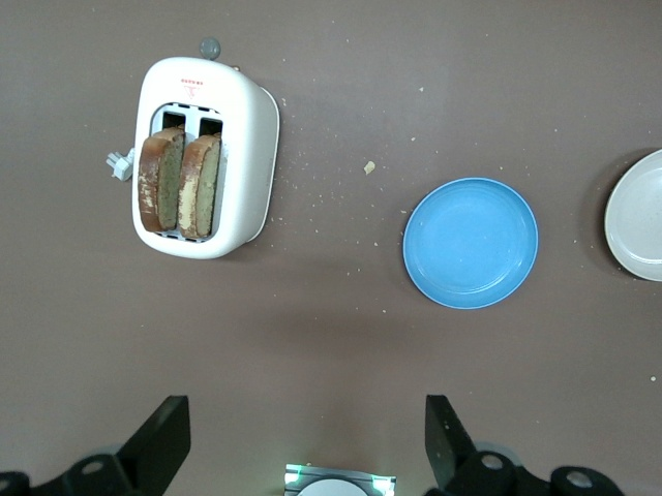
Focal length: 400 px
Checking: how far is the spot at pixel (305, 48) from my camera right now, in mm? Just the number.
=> 563
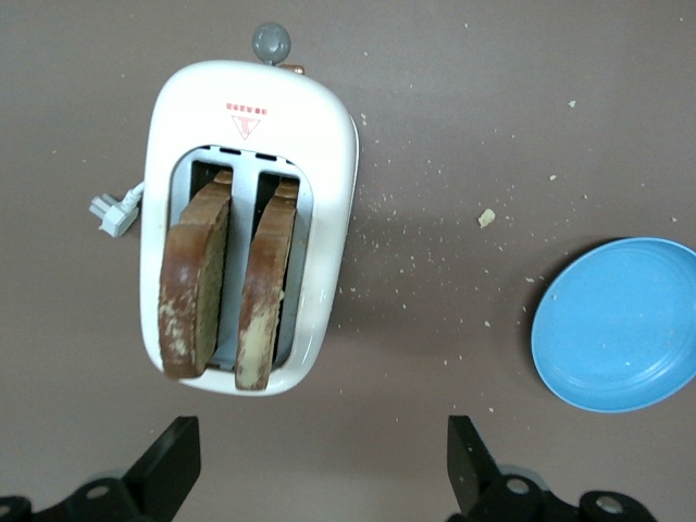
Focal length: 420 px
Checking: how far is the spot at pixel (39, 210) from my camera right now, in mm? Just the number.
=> 420
